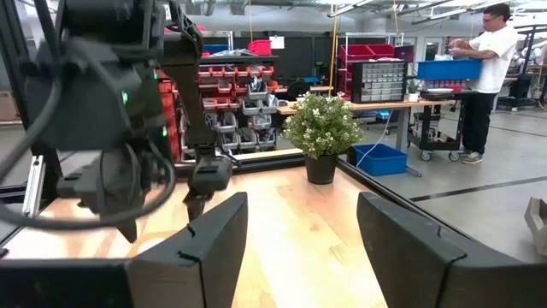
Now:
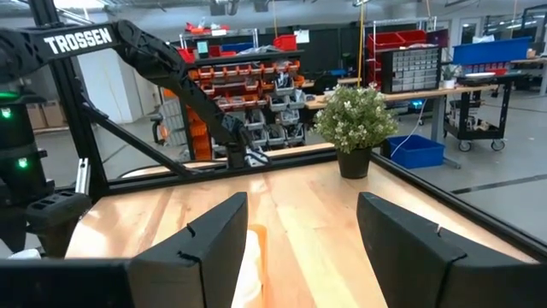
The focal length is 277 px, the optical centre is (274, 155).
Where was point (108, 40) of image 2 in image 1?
moved
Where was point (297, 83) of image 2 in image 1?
[271, 88]
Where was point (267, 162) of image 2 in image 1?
[236, 165]
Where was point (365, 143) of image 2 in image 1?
[331, 150]
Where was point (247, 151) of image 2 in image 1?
[216, 153]
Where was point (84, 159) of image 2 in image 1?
[38, 156]
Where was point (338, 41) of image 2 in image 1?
[312, 49]
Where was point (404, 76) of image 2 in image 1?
[373, 87]
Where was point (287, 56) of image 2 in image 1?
[261, 61]
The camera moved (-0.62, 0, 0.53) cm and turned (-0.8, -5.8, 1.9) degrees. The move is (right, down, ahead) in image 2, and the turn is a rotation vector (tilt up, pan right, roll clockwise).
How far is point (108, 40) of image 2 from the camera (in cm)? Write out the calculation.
Match in image 1: it moved, so can't triangulate
Estimated depth: about 41.5 cm
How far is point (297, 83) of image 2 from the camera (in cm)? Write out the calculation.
Match in image 1: (271, 88)
Lens distortion: small
Corrected for the turn = (271, 88) rotated by (0.8, 5.8, -1.9) degrees = (297, 83)
Parallax in x = 297 - 297 = 0 px, too small to triangulate
Estimated depth: about 232.3 cm
